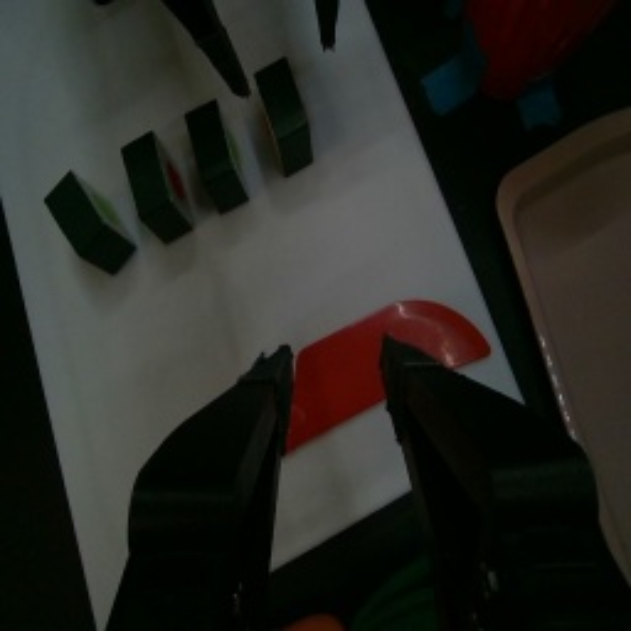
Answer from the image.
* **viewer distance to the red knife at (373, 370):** 8.8 in
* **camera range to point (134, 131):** 10.2 in
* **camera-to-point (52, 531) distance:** 9.0 in
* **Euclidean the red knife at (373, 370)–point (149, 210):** 5.6 in
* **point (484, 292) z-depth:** 9.0 in
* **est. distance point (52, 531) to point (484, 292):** 10.9 in
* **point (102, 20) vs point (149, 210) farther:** point (102, 20)
